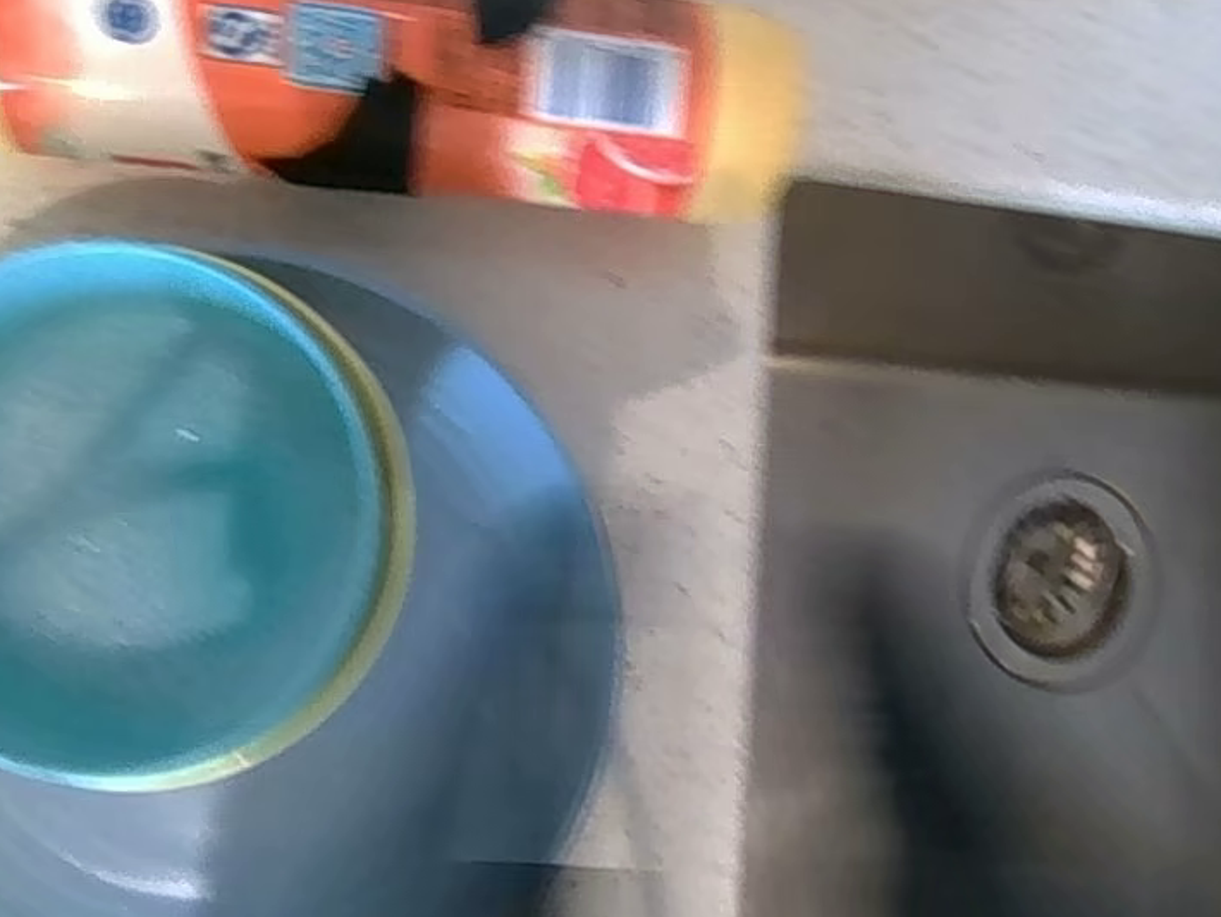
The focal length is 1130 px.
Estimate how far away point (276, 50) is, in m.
0.253
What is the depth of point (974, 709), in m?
0.614
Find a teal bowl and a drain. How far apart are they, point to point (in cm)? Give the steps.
Teal bowl: at (222, 487), depth ~ 26.1 cm
Drain: at (1063, 578), depth ~ 62.2 cm
Offset in the image plane ~ 33.8 cm
Depth offset = 62.2 - 26.1 = 36.1 cm
Total distance = sqrt(offset in the image plane**2 + depth offset**2) = sqrt(33.8**2 + 36.1**2) = 49.5 cm
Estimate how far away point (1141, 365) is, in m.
0.569
